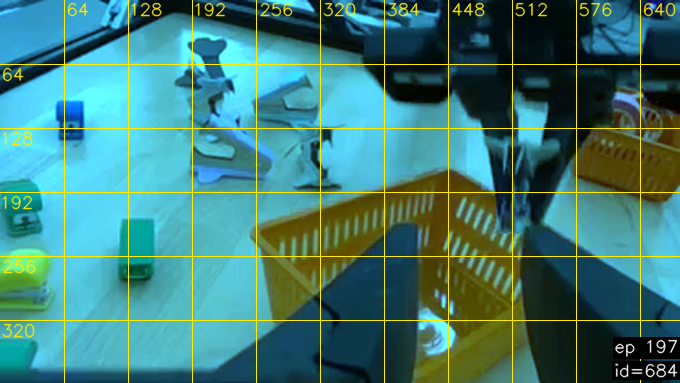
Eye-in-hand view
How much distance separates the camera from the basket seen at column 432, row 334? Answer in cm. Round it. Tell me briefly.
Looks like 33 cm.
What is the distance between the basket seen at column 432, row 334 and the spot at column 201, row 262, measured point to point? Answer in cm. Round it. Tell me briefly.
approx 14 cm
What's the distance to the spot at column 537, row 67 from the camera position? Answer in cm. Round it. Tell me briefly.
About 29 cm.
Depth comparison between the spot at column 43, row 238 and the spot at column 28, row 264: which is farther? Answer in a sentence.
The spot at column 43, row 238, it's more distant.
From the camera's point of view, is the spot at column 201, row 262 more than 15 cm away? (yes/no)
yes
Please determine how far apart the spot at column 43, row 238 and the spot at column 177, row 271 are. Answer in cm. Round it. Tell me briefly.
8 cm or so.
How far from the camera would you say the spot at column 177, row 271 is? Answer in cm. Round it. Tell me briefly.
Estimated at 35 cm.
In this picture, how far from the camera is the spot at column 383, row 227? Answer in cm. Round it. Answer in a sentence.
The spot at column 383, row 227 sits about 35 cm away.
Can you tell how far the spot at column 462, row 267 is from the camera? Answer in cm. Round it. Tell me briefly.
Approximately 37 cm.
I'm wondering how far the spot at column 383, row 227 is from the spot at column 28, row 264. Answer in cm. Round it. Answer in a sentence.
I get 18 cm.
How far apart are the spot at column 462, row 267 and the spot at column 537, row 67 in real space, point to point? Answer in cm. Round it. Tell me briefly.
About 14 cm apart.
